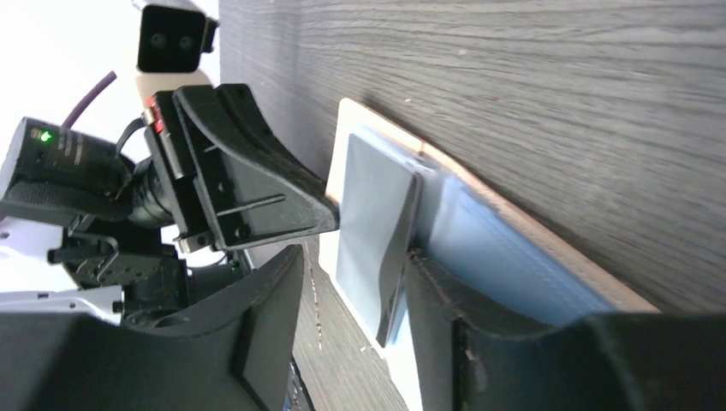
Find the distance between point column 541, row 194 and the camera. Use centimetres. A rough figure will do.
10cm
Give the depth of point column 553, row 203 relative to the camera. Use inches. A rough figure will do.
4in
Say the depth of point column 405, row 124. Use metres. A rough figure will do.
0.15m
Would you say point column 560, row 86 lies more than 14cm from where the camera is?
no
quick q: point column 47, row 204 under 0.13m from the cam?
no
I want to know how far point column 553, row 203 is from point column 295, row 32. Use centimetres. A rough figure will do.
23cm
